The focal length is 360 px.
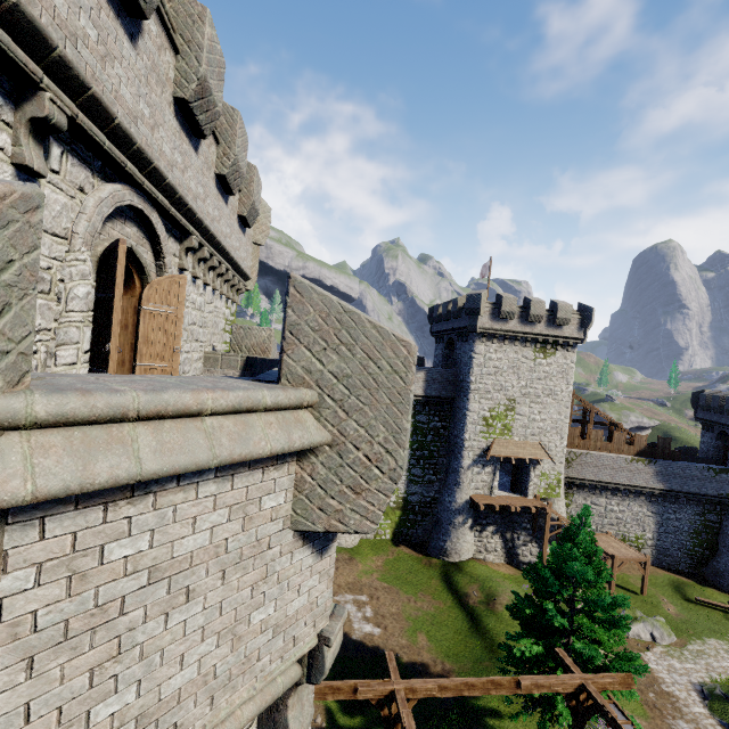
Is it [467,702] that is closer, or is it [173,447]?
[173,447]

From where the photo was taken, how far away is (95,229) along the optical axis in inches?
210

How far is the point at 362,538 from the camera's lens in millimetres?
33281

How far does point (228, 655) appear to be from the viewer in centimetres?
284

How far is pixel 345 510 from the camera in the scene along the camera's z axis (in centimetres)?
331

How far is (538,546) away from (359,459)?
35787mm

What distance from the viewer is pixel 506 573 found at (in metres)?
30.4

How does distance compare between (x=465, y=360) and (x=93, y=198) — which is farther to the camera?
(x=465, y=360)

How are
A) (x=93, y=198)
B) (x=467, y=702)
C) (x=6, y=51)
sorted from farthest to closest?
1. (x=467, y=702)
2. (x=93, y=198)
3. (x=6, y=51)

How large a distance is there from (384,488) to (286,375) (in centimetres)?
136

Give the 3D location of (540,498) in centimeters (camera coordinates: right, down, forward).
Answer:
(1587, 1207, 3288)

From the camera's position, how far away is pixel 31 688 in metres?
1.88

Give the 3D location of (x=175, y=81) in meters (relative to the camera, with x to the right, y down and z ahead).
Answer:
(-3.57, -5.35, 6.89)

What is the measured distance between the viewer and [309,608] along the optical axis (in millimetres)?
3555

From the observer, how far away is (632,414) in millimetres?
76000

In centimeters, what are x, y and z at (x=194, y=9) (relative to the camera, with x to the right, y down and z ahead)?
(-322, -672, 690)

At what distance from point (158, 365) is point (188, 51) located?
6071 mm

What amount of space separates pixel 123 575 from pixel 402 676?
2393 cm

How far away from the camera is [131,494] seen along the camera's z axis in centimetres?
218

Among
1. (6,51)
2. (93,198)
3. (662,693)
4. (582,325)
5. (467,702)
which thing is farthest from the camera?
(582,325)

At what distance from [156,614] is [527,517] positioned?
35.9 metres

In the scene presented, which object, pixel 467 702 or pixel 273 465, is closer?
pixel 273 465

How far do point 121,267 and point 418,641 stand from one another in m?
26.2
